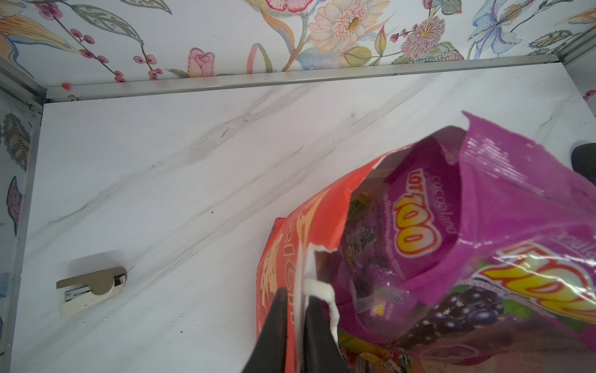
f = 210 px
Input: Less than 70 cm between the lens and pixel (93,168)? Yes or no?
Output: Yes
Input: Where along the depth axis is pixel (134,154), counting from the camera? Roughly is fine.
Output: 32 cm
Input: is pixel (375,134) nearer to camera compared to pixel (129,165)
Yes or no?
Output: No
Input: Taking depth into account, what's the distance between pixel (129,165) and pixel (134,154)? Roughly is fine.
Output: 2 cm
